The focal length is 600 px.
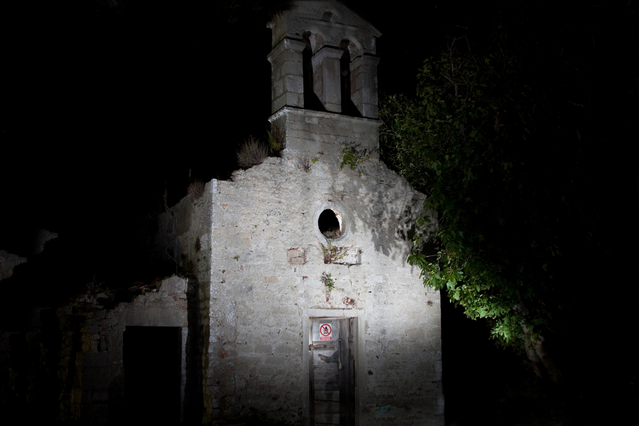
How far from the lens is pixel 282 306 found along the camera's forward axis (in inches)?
339

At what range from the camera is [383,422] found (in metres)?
9.02

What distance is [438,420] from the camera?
369 inches

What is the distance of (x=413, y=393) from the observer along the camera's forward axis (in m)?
9.28

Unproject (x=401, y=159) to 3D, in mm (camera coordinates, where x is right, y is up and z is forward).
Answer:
(1555, 1003, 11406)

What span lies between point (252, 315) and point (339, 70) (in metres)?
4.35

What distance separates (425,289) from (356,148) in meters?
2.50

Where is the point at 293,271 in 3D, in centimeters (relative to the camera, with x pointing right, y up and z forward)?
(-38, -85, 878)

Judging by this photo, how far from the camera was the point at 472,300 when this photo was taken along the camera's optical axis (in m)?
9.36

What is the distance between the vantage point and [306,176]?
9.14 m

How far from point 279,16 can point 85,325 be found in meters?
5.50

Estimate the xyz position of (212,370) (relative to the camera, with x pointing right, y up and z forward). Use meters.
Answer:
(-1.44, -2.12, 8.09)

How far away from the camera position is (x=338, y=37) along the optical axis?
10000 mm

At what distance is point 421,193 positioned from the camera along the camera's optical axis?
10.1 m

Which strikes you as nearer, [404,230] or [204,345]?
[204,345]

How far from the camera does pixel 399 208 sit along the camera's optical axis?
977 centimetres

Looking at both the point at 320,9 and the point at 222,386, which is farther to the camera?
the point at 320,9

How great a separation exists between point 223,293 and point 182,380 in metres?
1.39

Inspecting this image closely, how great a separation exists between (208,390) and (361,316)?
2.50m

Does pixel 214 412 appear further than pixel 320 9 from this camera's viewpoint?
No

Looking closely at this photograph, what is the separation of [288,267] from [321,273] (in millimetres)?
526
